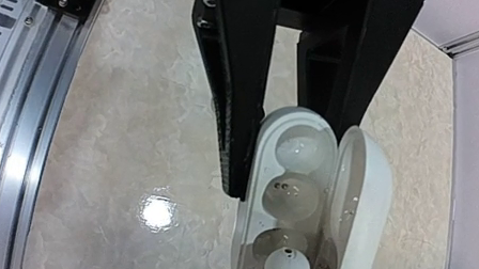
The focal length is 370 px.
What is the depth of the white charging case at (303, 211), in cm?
10.4
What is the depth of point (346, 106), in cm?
11.1
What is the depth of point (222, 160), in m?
0.114
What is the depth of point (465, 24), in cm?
74.5
